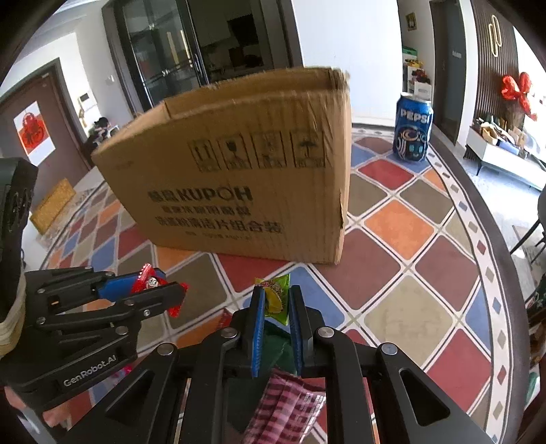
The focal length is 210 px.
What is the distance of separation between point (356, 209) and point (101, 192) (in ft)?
2.167

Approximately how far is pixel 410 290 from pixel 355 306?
5.5 cm

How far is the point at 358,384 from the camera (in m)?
0.048

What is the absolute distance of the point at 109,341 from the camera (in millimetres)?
62

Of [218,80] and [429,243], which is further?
[218,80]

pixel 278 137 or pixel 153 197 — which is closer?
pixel 278 137

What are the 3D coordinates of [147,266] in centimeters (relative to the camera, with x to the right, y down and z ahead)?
(-9.7, 2.4, 13.7)

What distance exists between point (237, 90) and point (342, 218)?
0.193 m

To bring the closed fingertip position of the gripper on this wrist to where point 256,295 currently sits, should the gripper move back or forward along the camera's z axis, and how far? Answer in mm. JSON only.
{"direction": "back", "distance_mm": 24}

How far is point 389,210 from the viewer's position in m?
0.221

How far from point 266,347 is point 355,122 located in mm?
491

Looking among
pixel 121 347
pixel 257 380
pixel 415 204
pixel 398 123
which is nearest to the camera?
pixel 121 347

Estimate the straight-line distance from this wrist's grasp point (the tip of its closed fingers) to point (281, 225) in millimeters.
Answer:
52

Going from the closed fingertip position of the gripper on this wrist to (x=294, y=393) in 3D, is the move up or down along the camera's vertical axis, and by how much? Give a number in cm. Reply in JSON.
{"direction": "down", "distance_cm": 6.6}

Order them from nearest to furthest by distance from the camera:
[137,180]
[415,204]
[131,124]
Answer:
1. [137,180]
2. [131,124]
3. [415,204]

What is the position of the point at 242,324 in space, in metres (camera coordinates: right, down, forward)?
(-0.014, 0.038, 0.084)

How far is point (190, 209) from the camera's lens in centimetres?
16.6

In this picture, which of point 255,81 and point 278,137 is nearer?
point 278,137

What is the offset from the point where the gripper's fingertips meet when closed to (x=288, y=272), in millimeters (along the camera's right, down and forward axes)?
(11, -2, 64)

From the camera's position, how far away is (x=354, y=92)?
978mm

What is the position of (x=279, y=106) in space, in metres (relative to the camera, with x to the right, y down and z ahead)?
(0.002, -0.061, 0.086)

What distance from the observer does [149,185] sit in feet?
0.497

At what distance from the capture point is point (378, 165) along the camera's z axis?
28.5cm

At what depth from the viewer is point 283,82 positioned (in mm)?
186

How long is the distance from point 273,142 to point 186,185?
7.8 cm

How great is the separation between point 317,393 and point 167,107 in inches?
14.07

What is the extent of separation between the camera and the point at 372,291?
0.541 feet
